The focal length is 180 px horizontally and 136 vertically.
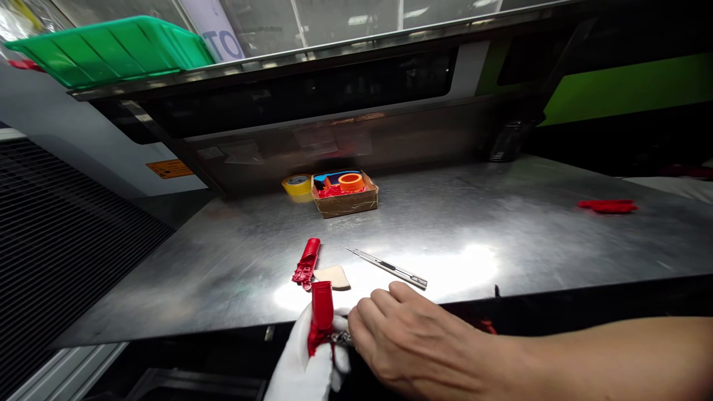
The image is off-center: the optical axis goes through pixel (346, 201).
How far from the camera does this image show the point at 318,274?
1.017 feet

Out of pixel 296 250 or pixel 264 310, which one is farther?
pixel 296 250

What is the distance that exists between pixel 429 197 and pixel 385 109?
371 mm

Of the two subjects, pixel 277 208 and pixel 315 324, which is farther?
pixel 277 208

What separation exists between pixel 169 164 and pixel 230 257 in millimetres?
551

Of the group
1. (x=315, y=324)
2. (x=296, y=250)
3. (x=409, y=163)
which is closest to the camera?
(x=315, y=324)

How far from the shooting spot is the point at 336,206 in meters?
0.438

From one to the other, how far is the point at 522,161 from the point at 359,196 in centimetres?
62.7

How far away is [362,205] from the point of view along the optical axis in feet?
1.480

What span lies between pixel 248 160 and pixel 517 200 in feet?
2.520

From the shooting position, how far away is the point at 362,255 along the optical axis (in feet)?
1.119

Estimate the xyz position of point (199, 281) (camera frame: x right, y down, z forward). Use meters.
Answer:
(-0.292, 0.210, 0.352)

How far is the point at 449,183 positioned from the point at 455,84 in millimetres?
367

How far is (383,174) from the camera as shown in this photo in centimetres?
67.9

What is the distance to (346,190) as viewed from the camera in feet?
1.802

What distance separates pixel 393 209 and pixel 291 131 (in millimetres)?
446

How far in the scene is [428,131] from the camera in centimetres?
58.1

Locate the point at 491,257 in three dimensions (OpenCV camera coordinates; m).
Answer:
(0.248, 0.127, 0.302)

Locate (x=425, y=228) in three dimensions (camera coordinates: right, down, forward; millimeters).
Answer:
(173, 76, 385)

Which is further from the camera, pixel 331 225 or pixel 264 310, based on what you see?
pixel 331 225

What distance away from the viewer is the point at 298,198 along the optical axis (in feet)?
1.898

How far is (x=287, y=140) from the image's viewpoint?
0.625 m

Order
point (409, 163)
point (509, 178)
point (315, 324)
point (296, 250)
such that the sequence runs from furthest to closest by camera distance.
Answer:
point (409, 163), point (509, 178), point (296, 250), point (315, 324)
